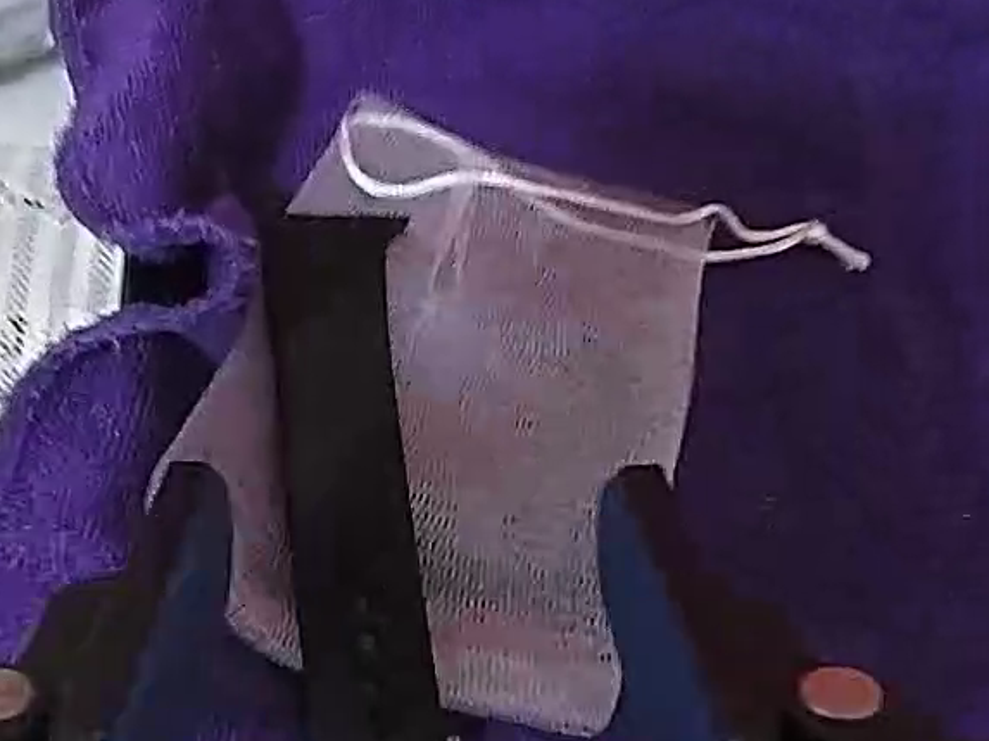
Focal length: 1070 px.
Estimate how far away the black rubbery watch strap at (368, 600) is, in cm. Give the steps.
Real size ≈ 2.1 cm
Endpoints: (296, 611), (423, 593)
Apparent size = sqrt((423 - 296)^2 + (611 - 593)^2) = 128 px
Depth = focal length * real size / apparent size = 1070 * 2.1 / 128 = 17.6 cm
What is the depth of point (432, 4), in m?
0.215
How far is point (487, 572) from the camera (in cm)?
17.2
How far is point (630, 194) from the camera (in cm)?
21.1
